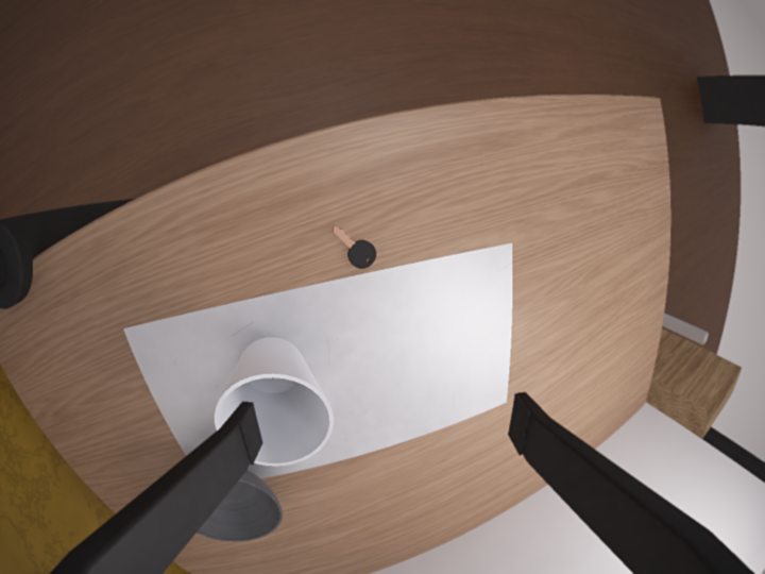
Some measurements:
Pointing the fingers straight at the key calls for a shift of two centimetres left and four centimetres up.
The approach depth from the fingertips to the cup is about seventeen centimetres.
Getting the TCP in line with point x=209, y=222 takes fifteen centimetres left and seven centimetres up.
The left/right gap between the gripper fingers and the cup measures ten centimetres left.
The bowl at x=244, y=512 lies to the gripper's left.
